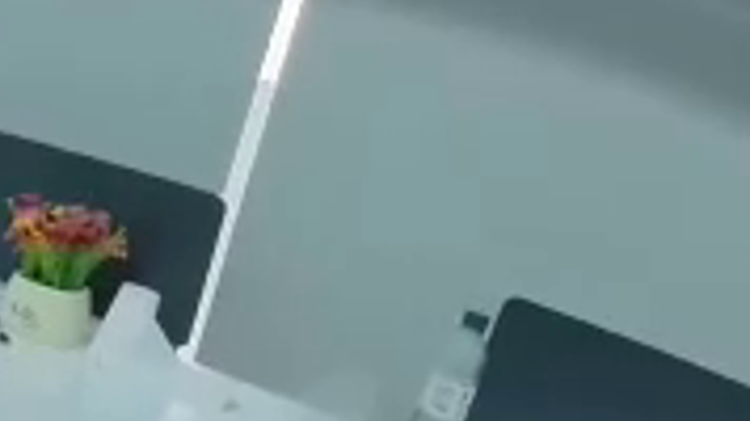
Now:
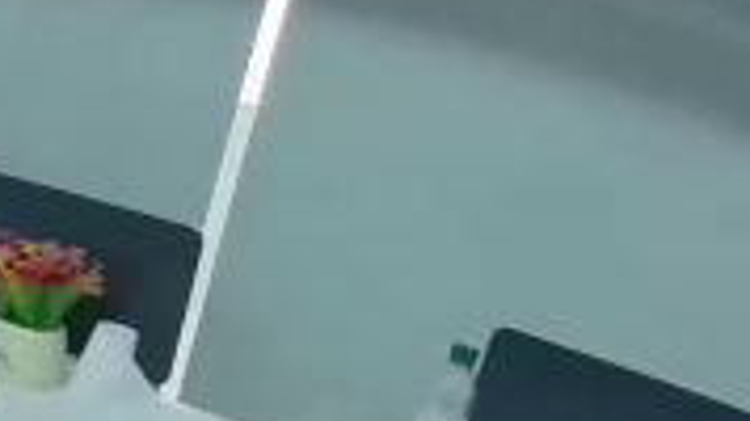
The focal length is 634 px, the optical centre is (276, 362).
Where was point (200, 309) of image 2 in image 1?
[220, 273]
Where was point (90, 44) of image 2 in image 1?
[114, 15]
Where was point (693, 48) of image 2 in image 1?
[707, 33]
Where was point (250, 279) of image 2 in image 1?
[269, 245]
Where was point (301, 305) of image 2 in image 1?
[317, 274]
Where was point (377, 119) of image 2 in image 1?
[395, 95]
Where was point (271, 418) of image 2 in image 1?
[285, 385]
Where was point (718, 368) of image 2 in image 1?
[723, 347]
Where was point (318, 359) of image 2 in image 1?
[332, 328]
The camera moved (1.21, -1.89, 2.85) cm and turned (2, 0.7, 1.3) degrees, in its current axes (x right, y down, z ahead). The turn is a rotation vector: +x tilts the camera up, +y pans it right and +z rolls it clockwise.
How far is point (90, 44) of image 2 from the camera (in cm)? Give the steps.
In image 1: (114, 15)
Lens distortion: too large to triangulate
Estimated depth ≈ 118.9 cm
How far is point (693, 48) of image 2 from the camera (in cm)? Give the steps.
In image 1: (707, 33)
Lens distortion: too large to triangulate
Estimated depth ≈ 91.0 cm
